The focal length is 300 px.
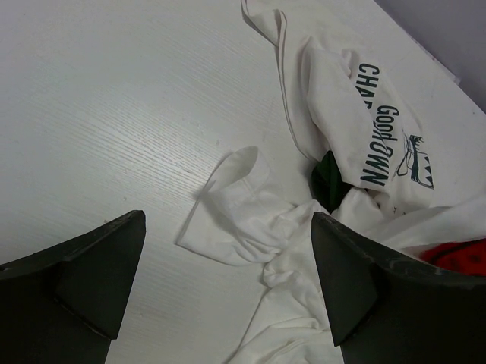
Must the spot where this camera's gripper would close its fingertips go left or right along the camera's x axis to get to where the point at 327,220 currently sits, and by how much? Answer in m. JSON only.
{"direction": "right", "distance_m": 0.044}

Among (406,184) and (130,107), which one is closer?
(130,107)

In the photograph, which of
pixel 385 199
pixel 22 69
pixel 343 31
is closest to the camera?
pixel 22 69

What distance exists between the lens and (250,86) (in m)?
0.38

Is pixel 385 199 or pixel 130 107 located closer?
pixel 130 107

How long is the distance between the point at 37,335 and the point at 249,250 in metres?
0.29

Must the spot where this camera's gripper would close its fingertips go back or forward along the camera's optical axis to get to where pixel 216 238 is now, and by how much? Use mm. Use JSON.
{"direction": "forward", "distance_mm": 196}

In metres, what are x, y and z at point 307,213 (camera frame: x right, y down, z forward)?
(0.087, 0.035, 0.370)

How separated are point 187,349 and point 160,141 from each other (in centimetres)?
23.4

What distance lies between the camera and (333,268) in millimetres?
114

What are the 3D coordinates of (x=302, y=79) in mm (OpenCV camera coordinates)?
(88, -141, 399)

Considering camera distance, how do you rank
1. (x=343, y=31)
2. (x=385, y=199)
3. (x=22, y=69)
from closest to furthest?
1. (x=22, y=69)
2. (x=385, y=199)
3. (x=343, y=31)

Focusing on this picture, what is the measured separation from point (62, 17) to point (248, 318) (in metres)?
0.39

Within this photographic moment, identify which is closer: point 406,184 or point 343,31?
point 406,184

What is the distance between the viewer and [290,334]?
37.3 cm

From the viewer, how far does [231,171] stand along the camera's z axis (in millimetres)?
359

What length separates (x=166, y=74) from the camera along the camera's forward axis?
33.7 centimetres

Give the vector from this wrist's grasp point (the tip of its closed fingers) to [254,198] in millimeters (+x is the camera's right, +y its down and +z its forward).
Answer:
(24, -2, 177)

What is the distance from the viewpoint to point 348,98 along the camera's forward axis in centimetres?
38.2

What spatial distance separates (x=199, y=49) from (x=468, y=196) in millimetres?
564

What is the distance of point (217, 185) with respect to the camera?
1.115 ft

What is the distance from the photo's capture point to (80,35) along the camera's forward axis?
303 mm

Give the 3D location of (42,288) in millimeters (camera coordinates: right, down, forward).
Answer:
(-48, 26, 74)

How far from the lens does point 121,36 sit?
0.32 m

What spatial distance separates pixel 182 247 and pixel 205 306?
0.07m

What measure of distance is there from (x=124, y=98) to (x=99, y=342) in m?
0.27

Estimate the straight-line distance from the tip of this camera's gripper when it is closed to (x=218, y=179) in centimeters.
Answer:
20.2
